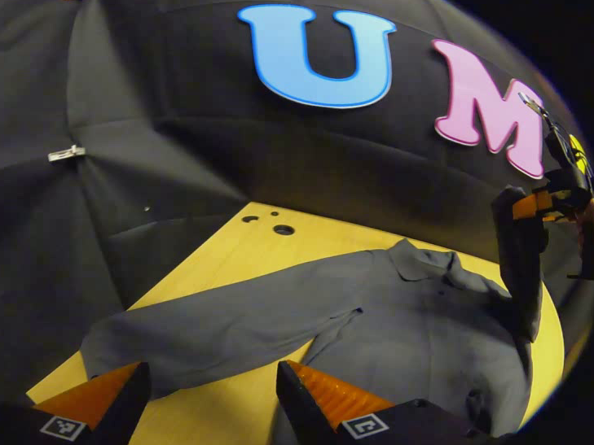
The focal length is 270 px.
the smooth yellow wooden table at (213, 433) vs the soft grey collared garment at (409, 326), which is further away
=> The soft grey collared garment
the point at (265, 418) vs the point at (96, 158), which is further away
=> The point at (96, 158)
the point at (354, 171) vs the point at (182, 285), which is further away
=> The point at (354, 171)
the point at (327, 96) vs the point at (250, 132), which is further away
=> The point at (250, 132)
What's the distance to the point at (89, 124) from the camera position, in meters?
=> Approx. 0.472 m
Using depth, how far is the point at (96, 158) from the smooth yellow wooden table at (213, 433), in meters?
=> Approx. 0.714 m
